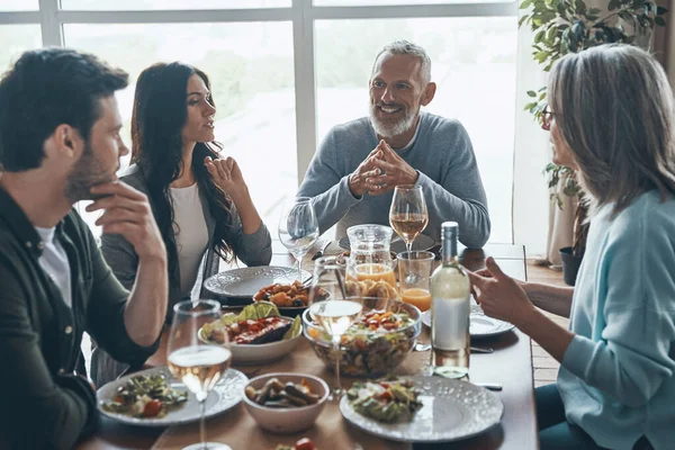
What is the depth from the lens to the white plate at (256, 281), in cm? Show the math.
Edge pixels: (202, 285), (311, 276)
Actual span parallel to the image plane ≈ 27.8 cm
Span in pixels = sqrt((311 - 202)^2 + (285 - 276)^2) = 109 px
Focal length ≈ 780 px
Distance from the camera = focal length * actual span / span in pixels = 780 * 27.8 / 109 = 198.9 cm
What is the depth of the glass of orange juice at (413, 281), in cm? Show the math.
Edge pixels: (425, 250), (420, 310)
Actual span parallel to the image plane ≈ 13.2 cm
Span in pixels = sqrt((425 - 420)^2 + (310 - 250)^2) = 60 px
Distance from the camera = focal length * actual span / span in pixels = 780 * 13.2 / 60 = 171.6 cm
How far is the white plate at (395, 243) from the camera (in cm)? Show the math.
Edge pixels: (339, 246), (439, 245)
Actual span parallel to the image plane ≈ 30.6 cm
Span in pixels = sqrt((439 - 339)^2 + (246 - 245)^2) = 100 px
Distance from the camera = focal length * actual span / span in pixels = 780 * 30.6 / 100 = 238.7 cm
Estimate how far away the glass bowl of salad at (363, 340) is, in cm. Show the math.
Edge pixels: (303, 332), (420, 332)
Actual span parallel to the image plane ≈ 20.6 cm
Span in pixels = 420 - 303 = 117 px
Distance from the camera = focal length * actual span / span in pixels = 780 * 20.6 / 117 = 137.3 cm
